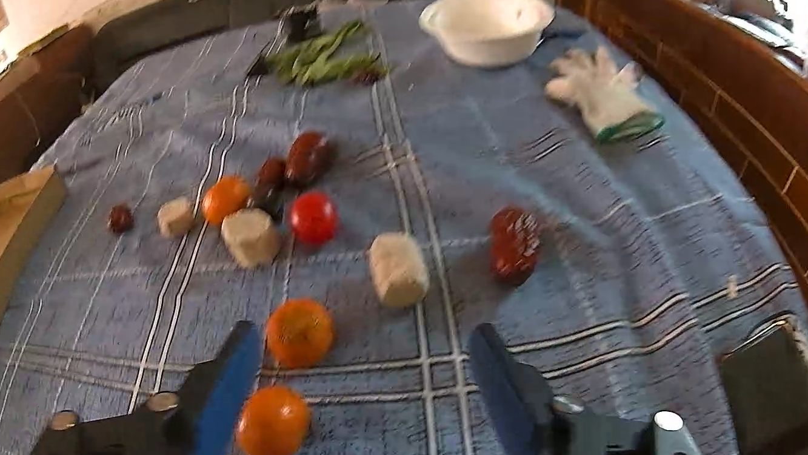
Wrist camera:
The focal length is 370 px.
Operator: Which side border of the image, left or right, has more space between it and the orange located at (273, 424)?
(A) right
(B) left
Robot: (A)
Operator: Towing the red tomato located at (312, 217) and the orange located at (273, 424) away from the lens together, is the orange located at (273, 424) the trailing one?
(A) no
(B) yes
Robot: (B)
Operator: If the picture were rotated 90 degrees clockwise, would the dried date appear above or below the red tomato located at (312, 217)?
(A) below
(B) above
Robot: (A)
Operator: If the robot clears objects from left to right in the image, which does it pick first, the red tomato located at (312, 217) or the dried date?
(A) the red tomato
(B) the dried date
Robot: (A)
Operator: If I pad the canvas so the orange located at (273, 424) ends up centred, which side needs the extra padding, left or right?
(A) left
(B) right
Robot: (A)
